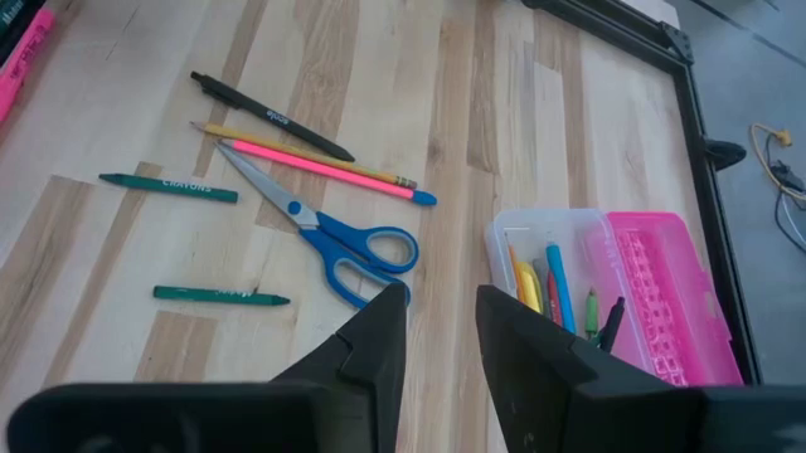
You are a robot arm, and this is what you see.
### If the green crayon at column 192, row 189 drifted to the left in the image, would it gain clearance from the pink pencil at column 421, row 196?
Yes.

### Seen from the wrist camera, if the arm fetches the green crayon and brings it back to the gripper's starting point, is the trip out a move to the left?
Yes.

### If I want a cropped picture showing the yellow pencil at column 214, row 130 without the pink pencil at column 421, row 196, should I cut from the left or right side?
Right.

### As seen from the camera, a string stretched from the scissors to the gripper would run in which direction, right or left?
Right.

